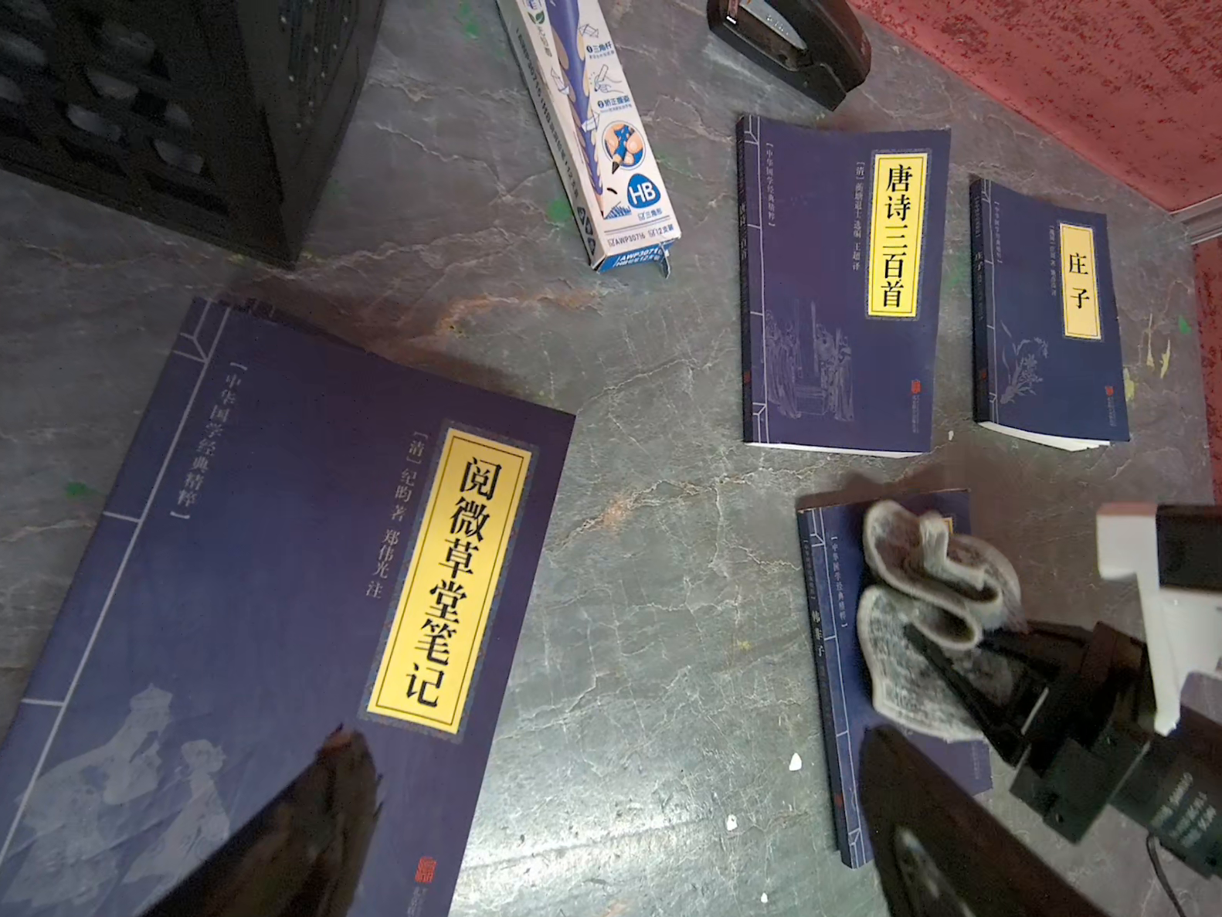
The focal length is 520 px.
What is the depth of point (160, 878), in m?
0.150
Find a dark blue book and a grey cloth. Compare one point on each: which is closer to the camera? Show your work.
Dark blue book: pixel (1048, 345), depth ≈ 41.5 cm
Grey cloth: pixel (935, 565), depth ≈ 28.6 cm
Comparison: 28.6 < 41.5
Answer: grey cloth
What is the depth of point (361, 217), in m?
0.219
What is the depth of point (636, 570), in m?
0.259
